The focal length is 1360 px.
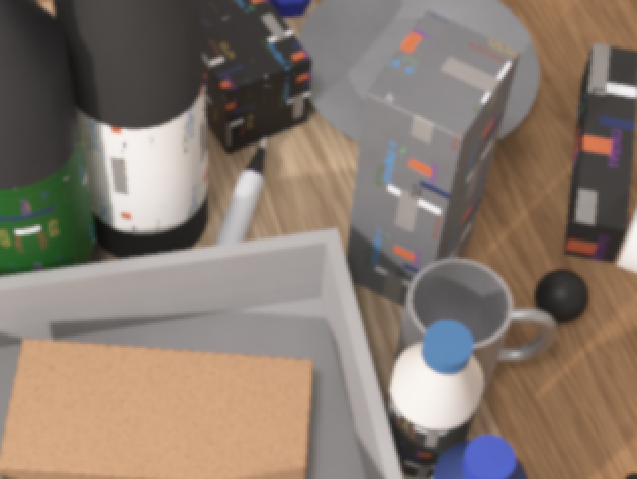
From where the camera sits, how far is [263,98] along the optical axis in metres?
1.02

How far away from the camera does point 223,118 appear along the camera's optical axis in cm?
102.1

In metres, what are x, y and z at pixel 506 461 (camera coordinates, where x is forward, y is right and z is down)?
(0.783, 0.109, 0.129)

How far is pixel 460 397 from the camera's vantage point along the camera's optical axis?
2.667 ft

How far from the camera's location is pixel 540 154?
1071 mm

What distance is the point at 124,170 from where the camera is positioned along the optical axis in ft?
2.95

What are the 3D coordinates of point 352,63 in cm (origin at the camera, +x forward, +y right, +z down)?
(110.4, 2.8, -14.2)

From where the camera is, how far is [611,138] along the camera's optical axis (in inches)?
40.40

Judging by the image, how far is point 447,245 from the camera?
36.85 inches

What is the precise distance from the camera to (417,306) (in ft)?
3.04

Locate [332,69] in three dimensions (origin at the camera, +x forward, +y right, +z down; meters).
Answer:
(1.092, 0.012, -0.135)

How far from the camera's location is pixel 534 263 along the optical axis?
3.322 feet
